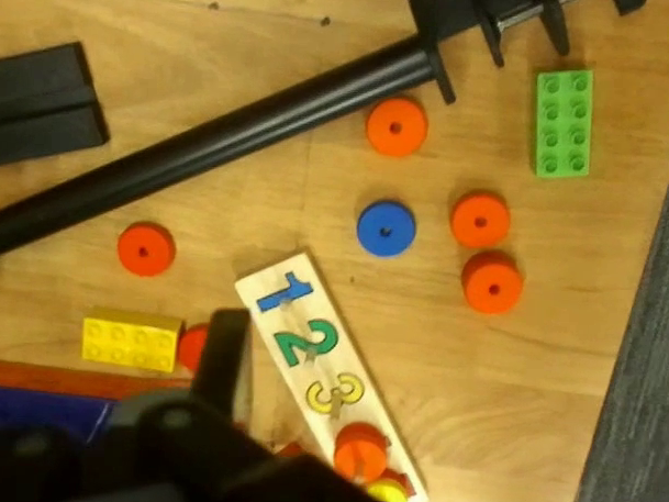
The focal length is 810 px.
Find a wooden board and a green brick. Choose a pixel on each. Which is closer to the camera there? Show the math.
Wooden board: pixel (320, 370), depth ≈ 56.0 cm
Green brick: pixel (561, 123), depth ≈ 47.9 cm
Compare the depths: 47.9 < 56.0
Answer: green brick
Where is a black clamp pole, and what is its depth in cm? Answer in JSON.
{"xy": [204, 146], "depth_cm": 47.7}
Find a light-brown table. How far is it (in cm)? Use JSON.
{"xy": [490, 425], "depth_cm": 57.9}
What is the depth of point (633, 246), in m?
0.525
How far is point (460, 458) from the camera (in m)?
0.590
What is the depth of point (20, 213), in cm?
50.7
